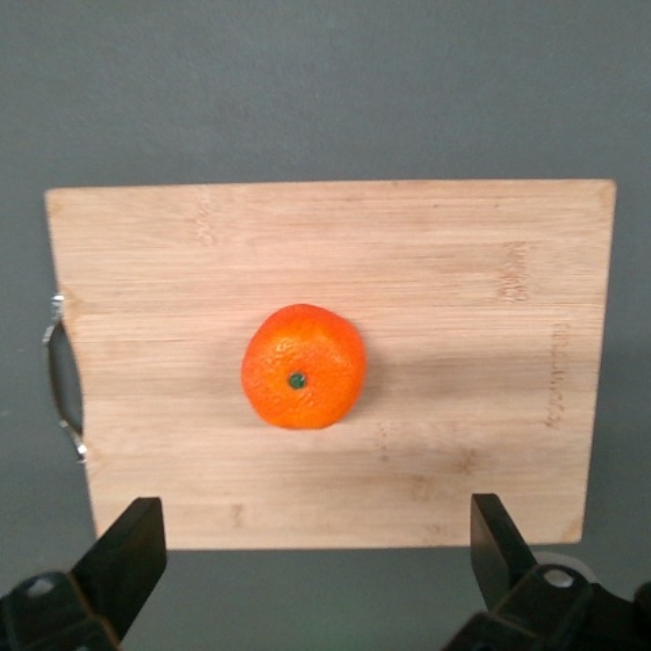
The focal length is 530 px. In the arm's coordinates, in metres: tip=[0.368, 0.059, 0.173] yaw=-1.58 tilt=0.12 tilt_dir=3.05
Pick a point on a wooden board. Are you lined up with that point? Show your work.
Wooden board: at (471, 284)
Where the gripper would land: (335, 403)
Gap right in the image ~ 0.080 m
Gap up in the image ~ 0.057 m
Image right, in the arm's axes = (cos(yaw), sin(yaw)) = (cos(-1.58), sin(-1.58)) = (-0.009, -1.000)
Image up, in the arm's axes = (-sin(yaw), cos(yaw)) = (1.000, -0.009)
Move = gap right * image right + gap up * image up = 0.080 * (-0.009, -1.000) + 0.057 * (1.000, -0.009) = (0.056, -0.081) m
Goal = tip + move = (0.368, 0.059) + (0.056, -0.081) = (0.424, -0.022) m
Distance to move = sqrt(0.056**2 + (-0.081)**2) = 0.098 m
Lined up (within 0.02 m)? 0.098 >= 0.02, so no
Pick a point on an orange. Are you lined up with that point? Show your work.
Orange: at (304, 360)
Where the gripper would land: (335, 403)
Gap right in the image ~ -0.015 m
Gap up in the image ~ 0.025 m
Image right, in the arm's axes = (cos(yaw), sin(yaw)) = (cos(-1.58), sin(-1.58)) = (-0.009, -1.000)
Image up, in the arm's axes = (-sin(yaw), cos(yaw)) = (1.000, -0.009)
Move = gap right * image right + gap up * image up = -0.015 * (-0.009, -1.000) + 0.025 * (1.000, -0.009) = (0.025, 0.015) m
Goal = tip + move = (0.368, 0.059) + (0.025, 0.015) = (0.393, 0.074) m
Distance to move = sqrt(0.025**2 + 0.015**2) = 0.029 m
Lined up (within 0.02 m)? 0.029 >= 0.02, so no
